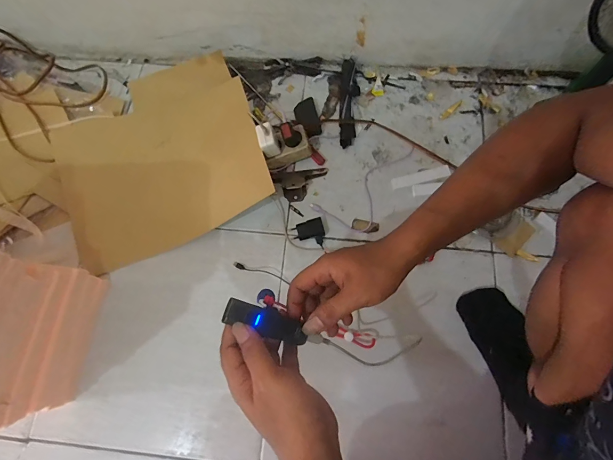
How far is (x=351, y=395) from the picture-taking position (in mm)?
560

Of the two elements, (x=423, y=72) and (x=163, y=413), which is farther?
(x=423, y=72)

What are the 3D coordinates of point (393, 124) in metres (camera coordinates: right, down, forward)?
(0.188, -0.228, 0.706)

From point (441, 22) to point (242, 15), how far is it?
41.9 cm

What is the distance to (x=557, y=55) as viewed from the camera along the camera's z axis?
2.236 feet

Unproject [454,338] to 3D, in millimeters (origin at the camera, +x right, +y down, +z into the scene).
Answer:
(260, 190, 569)

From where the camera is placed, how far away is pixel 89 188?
0.664 meters

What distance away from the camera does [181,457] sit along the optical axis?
21.23 inches

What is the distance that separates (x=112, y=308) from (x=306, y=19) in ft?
2.242

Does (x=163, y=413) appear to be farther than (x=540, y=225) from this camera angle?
No

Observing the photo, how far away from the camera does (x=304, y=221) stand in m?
0.650

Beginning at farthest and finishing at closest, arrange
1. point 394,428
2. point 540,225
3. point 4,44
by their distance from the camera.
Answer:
point 4,44, point 540,225, point 394,428

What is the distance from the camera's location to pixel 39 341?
18.77 inches

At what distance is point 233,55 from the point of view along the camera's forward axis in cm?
75.0

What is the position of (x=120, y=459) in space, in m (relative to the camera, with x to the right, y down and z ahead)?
(-0.309, 0.380, 0.541)

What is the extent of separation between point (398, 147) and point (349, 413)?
519 mm

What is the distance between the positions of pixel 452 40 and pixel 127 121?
2.393 ft

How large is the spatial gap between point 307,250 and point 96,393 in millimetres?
447

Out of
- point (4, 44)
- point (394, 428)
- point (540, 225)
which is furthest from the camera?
point (4, 44)

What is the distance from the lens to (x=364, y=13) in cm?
63.8

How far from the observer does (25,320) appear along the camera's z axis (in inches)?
17.53

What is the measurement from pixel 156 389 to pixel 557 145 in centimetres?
66.7

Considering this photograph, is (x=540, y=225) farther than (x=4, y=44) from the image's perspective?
No
